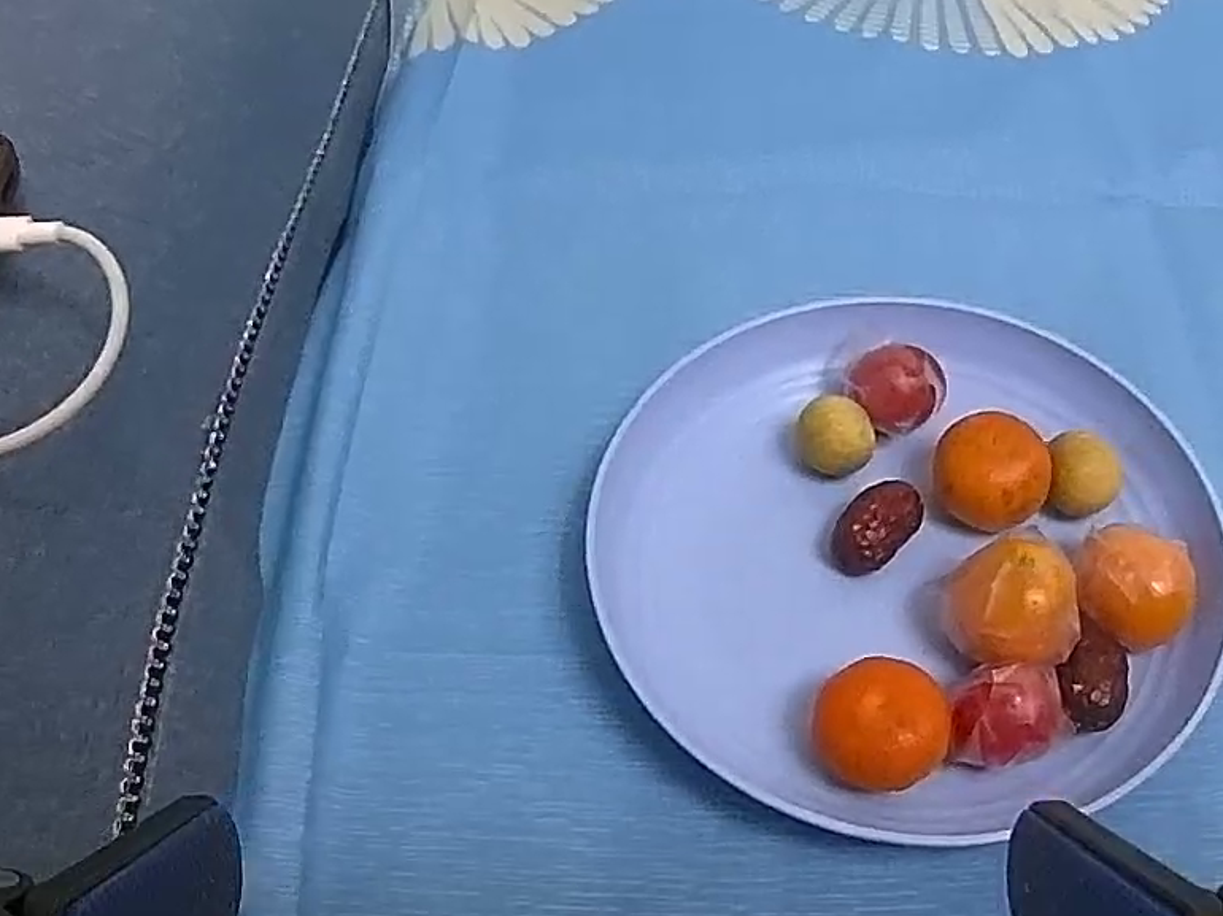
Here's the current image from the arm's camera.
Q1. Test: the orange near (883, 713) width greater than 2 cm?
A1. Yes.

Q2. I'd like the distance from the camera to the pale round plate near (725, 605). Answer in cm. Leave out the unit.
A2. 35

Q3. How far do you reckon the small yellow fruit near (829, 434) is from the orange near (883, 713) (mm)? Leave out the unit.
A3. 104

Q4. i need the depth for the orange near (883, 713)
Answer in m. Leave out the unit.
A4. 0.30

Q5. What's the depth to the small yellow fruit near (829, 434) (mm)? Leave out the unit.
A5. 372

